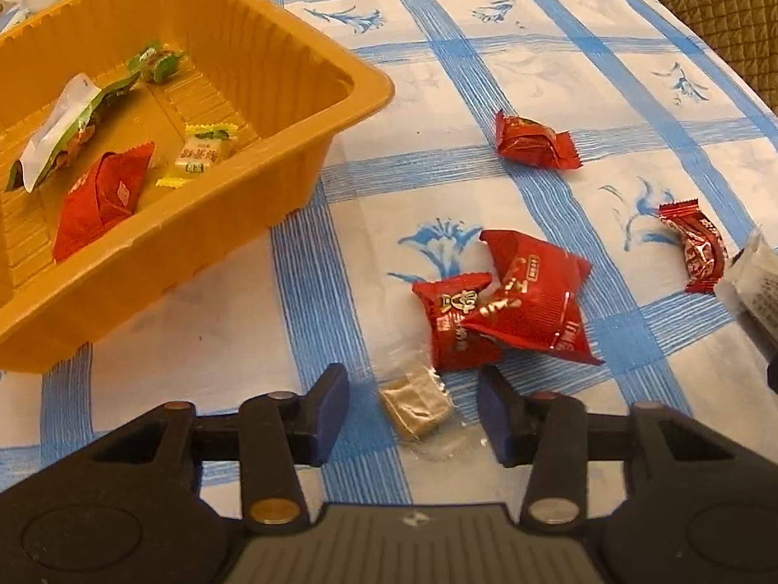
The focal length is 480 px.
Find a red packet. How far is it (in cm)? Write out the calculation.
Position in the image: (524, 141)
Edges: (530, 166), (543, 125)
Apparent span = √((543 − 530)² + (166 − 125)²) = 43 px
Physical span ≈ 2.2 cm
Distance = focal length × physical span ÷ apparent span = 480 × 2.2 ÷ 43 = 24.6 cm
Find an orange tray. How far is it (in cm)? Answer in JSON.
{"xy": [290, 86], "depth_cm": 20.2}
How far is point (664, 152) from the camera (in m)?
0.258
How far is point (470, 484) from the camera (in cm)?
15.1
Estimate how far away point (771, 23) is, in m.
0.557
